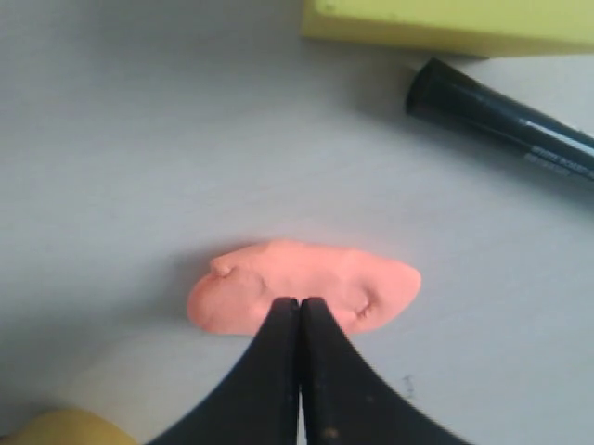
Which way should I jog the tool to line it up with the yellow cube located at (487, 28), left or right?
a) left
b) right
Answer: b
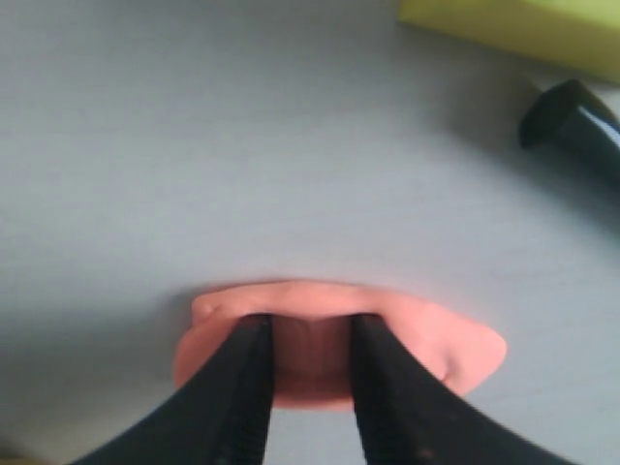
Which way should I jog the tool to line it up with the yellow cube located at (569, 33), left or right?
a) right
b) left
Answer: a
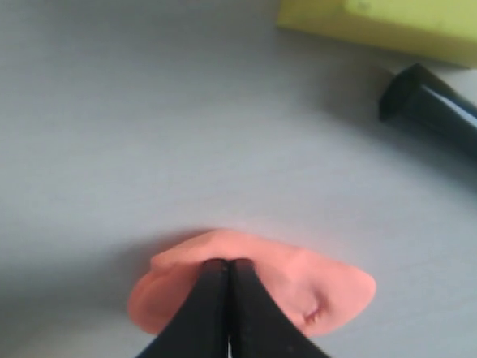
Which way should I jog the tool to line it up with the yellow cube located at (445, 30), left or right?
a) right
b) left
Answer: a
